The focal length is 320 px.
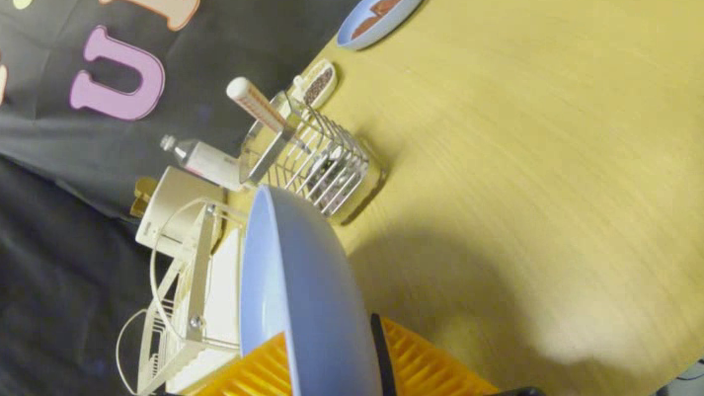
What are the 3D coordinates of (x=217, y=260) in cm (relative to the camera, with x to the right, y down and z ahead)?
(-23.9, 12.8, 53.3)

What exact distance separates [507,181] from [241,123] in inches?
34.80

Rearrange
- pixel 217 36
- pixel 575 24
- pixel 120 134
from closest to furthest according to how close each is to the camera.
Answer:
pixel 575 24 < pixel 217 36 < pixel 120 134

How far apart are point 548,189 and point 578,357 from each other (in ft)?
0.36

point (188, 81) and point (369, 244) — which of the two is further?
point (188, 81)

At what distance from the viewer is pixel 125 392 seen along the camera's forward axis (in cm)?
60.0

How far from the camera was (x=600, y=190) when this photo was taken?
0.14 m

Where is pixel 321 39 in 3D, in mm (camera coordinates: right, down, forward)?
(-81, -483, 760)

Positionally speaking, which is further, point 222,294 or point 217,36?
point 217,36

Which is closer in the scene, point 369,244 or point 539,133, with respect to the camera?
point 539,133

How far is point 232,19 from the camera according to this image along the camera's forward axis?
0.67 metres

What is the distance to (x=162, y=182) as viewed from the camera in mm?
593

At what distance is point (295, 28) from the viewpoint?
2.383 ft

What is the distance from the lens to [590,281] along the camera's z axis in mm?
122

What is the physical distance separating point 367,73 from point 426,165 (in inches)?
9.62

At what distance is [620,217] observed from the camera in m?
0.12

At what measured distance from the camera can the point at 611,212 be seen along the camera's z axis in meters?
0.13

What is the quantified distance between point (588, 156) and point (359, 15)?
1.774ft

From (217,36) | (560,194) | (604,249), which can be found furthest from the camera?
(217,36)

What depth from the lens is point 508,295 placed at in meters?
0.15

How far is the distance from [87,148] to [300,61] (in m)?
0.78

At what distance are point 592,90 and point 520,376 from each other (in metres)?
0.20

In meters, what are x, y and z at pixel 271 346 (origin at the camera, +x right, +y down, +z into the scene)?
(-0.031, 0.065, 0.109)
